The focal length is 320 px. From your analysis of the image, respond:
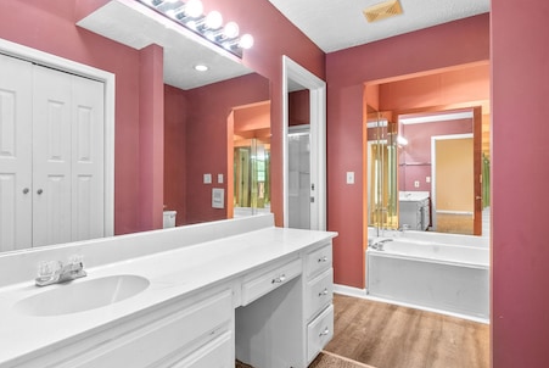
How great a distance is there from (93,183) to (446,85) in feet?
11.3

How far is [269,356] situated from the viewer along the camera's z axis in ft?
5.86

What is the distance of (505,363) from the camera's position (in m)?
1.63

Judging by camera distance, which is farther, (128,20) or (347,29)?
(347,29)

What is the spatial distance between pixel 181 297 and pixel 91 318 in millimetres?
263

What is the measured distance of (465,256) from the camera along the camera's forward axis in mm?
3473

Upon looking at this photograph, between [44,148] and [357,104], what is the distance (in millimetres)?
2730

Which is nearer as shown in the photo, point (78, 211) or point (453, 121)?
point (78, 211)

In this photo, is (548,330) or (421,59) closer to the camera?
(548,330)

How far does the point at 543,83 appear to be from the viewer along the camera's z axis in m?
1.52

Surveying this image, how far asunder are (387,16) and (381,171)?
1.57 meters

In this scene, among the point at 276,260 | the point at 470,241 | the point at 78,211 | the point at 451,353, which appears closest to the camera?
the point at 78,211

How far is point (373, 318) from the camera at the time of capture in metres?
2.67

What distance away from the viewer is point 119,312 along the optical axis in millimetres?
738

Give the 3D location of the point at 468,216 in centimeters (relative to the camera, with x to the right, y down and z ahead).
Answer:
(208, 35, 384)

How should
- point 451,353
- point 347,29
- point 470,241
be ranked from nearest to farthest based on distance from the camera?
point 451,353, point 347,29, point 470,241

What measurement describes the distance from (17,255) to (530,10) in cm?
224

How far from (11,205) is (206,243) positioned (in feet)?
3.06

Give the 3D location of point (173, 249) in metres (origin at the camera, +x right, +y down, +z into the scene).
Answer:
(-0.49, 0.31, 1.47)

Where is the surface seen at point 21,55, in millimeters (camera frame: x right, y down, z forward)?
(-823, -417, 924)

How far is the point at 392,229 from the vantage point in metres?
3.77

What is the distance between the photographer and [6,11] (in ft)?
2.90

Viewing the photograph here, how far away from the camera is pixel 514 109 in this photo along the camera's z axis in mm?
1578
